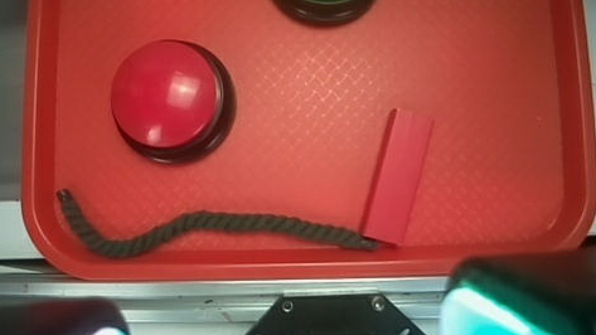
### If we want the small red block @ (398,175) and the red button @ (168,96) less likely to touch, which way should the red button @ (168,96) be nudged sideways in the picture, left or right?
left

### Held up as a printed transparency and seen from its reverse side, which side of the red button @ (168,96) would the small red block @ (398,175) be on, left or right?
left

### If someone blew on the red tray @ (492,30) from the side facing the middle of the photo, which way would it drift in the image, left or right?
right

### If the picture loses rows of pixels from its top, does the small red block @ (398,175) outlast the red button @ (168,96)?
yes

